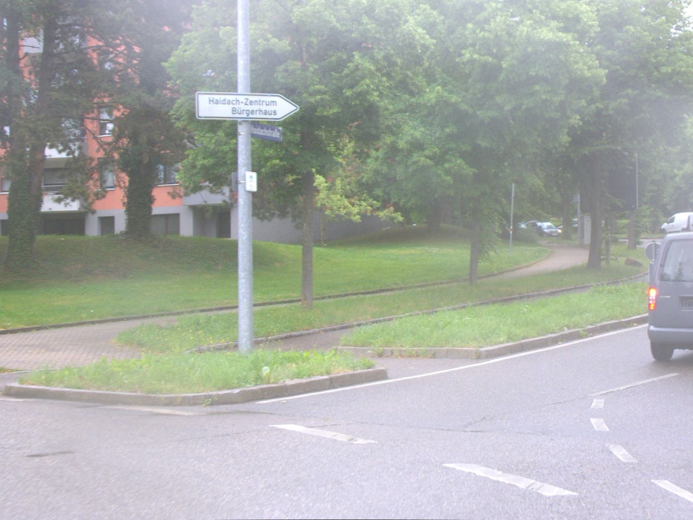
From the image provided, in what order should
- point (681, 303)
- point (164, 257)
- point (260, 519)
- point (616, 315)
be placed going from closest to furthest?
point (260, 519), point (681, 303), point (616, 315), point (164, 257)

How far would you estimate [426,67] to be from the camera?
109 feet

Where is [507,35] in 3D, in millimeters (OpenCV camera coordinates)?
(4073, -5619, 37469)

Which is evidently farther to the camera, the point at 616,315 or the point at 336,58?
the point at 336,58

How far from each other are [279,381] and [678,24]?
33019mm

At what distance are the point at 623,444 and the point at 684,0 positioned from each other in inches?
1473

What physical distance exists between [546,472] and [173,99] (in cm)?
3054

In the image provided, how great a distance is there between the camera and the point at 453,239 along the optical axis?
71927 millimetres

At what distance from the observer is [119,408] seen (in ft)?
51.0

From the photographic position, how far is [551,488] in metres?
10.0

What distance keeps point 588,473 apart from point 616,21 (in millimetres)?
37526

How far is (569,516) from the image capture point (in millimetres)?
8891

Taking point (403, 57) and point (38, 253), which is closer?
point (403, 57)

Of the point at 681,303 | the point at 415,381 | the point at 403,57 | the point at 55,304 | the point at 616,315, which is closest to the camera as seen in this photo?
the point at 415,381

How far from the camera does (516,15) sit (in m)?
38.2

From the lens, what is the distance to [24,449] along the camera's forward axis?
1135 cm

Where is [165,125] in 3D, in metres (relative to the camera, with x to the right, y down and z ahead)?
(-5.06, -3.74, 41.40)

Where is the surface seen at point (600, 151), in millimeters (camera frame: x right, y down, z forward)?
(7907, -3363, 46149)

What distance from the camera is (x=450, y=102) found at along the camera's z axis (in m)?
37.8

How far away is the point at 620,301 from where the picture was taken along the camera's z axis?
28.4 m

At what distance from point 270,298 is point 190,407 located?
22559 millimetres

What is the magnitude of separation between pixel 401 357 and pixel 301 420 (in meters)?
8.80

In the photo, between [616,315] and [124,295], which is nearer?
[616,315]
